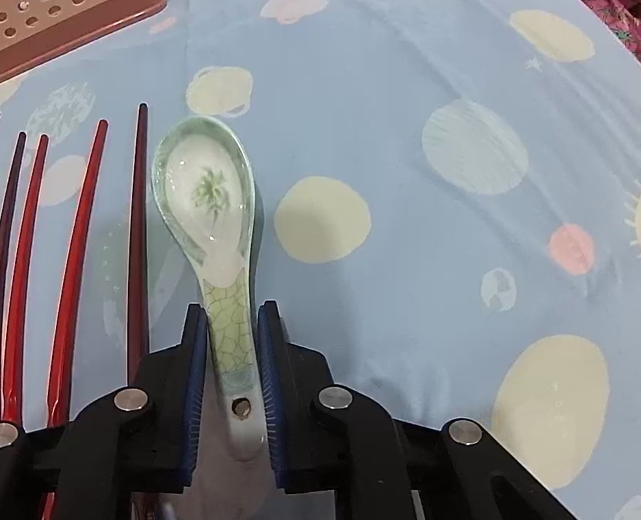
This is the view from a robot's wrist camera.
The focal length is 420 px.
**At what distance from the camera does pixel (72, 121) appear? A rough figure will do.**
approximately 190 mm

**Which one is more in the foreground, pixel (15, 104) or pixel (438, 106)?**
pixel (438, 106)

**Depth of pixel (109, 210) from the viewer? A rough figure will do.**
approximately 159 mm

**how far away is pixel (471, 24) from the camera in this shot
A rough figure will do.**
approximately 198 mm

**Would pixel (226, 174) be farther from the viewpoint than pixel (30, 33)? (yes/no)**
no

